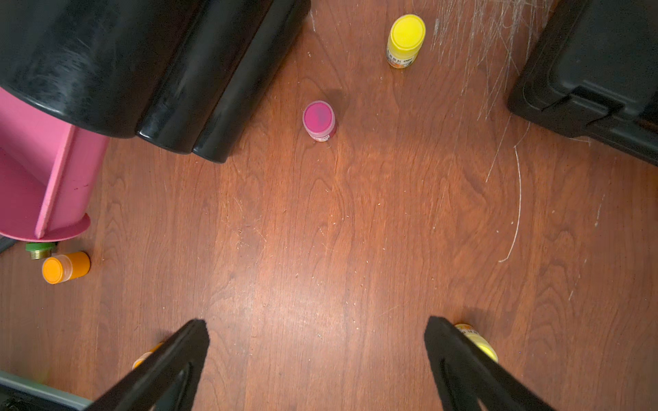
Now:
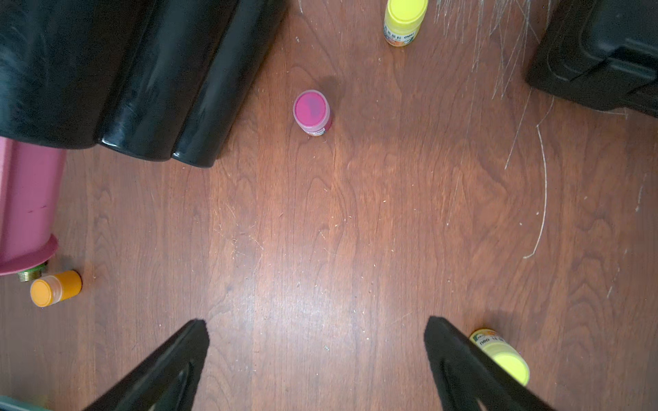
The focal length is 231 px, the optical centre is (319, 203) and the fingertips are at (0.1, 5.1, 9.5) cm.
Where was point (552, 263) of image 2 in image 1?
[523, 267]
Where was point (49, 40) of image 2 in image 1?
[118, 50]
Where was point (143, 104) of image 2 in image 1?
[174, 104]
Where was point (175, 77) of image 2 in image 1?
[204, 81]
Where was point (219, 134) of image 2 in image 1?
[234, 133]
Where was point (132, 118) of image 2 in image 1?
[166, 114]
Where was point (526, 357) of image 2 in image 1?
[497, 350]
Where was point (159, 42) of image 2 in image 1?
[194, 54]
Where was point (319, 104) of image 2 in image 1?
[326, 114]
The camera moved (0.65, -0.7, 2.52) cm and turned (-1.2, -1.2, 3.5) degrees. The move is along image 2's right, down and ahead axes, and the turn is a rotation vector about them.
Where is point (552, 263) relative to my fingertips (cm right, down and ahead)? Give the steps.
In image 1: (523, 267)
Lens distortion: small
With the camera's turn undone = (523, 267) rotated by (1.2, 1.2, -3.5) degrees = (534, 250)
Shift in x = 534 − 552 = -18 px
Pixels from centre = 534 − 319 = 215 px
Depth = (focal length × move right − pixels from centre × move ahead) ÷ shift = (231 × 0.65 − 215 × 2.52) ÷ (-18) = (150.15 − 541.8) ÷ (-18) = -391.65 ÷ (-18) = 21.8 cm
Right of the camera ≈ 22.1 cm
Down from the camera ≈ 5.3 cm
From the fingertips = (right, down, depth) − fingertips = (22.1, 5.3, 21.8) − (0.1, 5.1, 9.5) = (22.0, 0.2, 12.3) cm
Is that point where the fingertips would close? no
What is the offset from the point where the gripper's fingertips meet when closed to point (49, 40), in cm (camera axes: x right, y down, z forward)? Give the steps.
In image 1: (118, 50)
Lens distortion: small
With the camera's turn undone = (118, 50) rotated by (1.2, 1.2, -3.5) degrees = (115, 58)
Shift in x = 115 − 49 = 66 px
Pixels from centre = 115 − 319 = -204 px
Depth = (focal length × move right − pixels from centre × move ahead) ÷ shift = (231 × 0.65 − (-204) × 2.52) ÷ 66 = (150.15 − (-514.08)) ÷ 66 = 664.23 ÷ 66 = 10.1 cm
Right of the camera ≈ -11.8 cm
Down from the camera ≈ -6.7 cm
From the fingertips = (right, down, depth) − fingertips = (-11.8, -6.7, 10.1) − (0.1, 5.1, 9.5) = (-11.9, -11.8, 0.6) cm
Is that point where the fingertips would close? no
